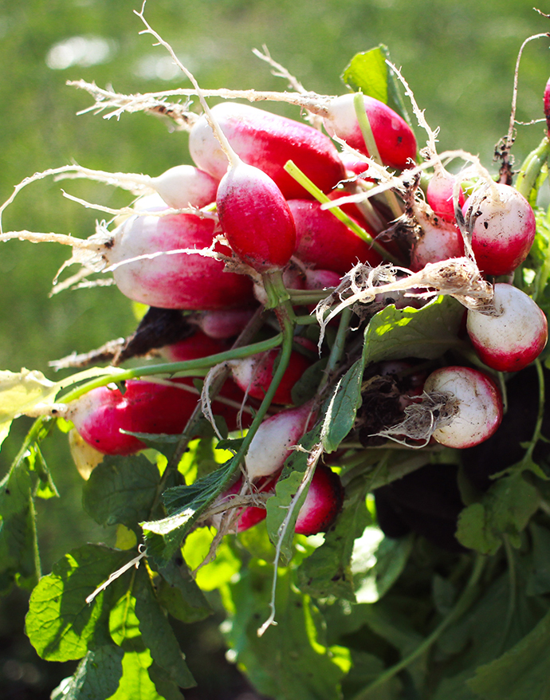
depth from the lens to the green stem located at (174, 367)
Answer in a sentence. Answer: The camera is 23.9 centimetres from the green stem located at (174, 367).
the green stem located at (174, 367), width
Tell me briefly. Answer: Roughly 0.4 centimetres.
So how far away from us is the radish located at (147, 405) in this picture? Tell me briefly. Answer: Close to 26.5 centimetres.
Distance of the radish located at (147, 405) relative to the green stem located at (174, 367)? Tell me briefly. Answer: Around 3.1 centimetres.
